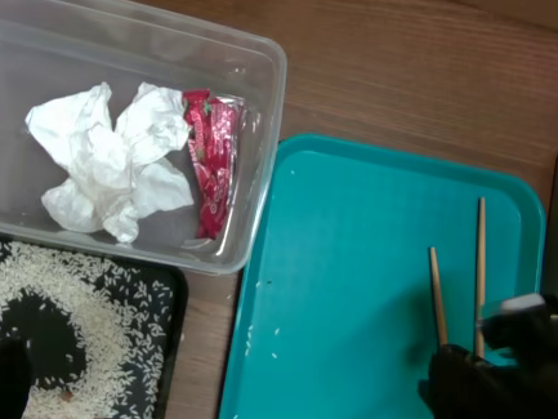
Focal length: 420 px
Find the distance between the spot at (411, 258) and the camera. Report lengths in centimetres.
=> 44.4
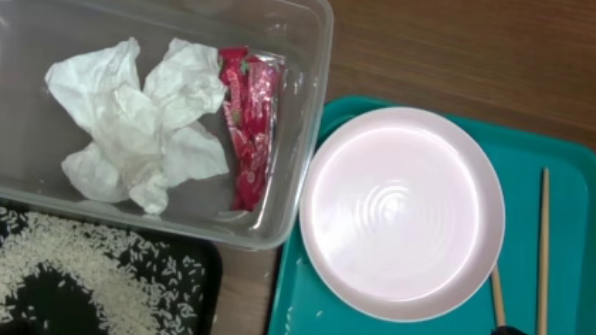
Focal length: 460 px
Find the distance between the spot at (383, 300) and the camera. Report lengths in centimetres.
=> 41.2
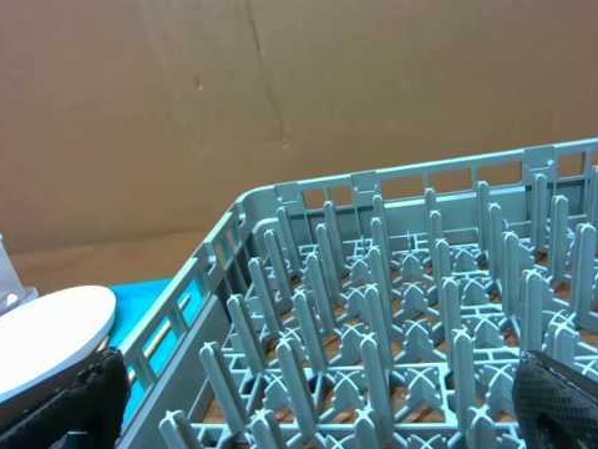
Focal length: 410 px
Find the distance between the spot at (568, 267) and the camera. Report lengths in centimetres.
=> 36.6
